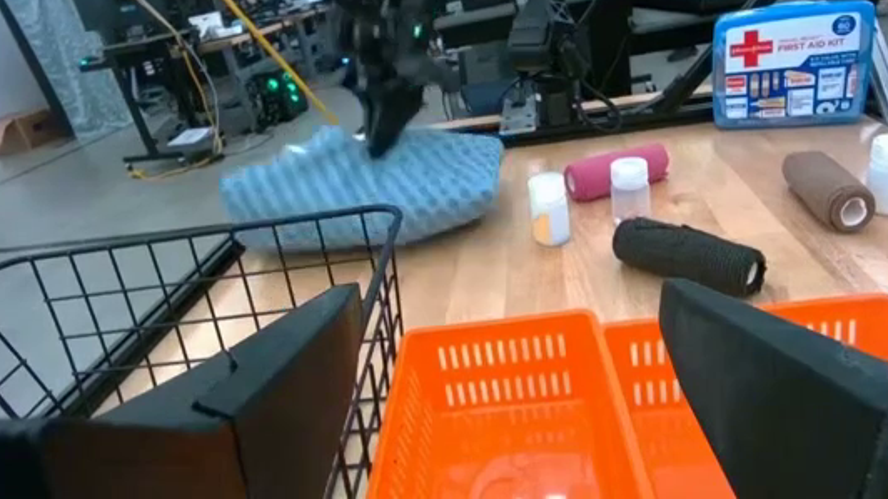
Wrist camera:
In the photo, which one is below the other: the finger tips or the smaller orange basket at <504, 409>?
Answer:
The smaller orange basket at <504, 409>.
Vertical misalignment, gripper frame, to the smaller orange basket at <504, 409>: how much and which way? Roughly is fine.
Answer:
Down 17 centimeters.
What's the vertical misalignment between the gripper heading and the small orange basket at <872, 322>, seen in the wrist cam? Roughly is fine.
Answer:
Down 9 centimeters.
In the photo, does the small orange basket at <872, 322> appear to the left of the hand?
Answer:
No.
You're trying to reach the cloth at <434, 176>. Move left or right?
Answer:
Left.
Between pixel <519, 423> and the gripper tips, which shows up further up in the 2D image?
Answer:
The gripper tips.
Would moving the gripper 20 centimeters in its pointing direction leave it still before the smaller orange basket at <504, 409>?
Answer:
No.
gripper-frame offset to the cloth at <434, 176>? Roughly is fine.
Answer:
Left 4 centimeters, down 11 centimeters, forward 43 centimeters.
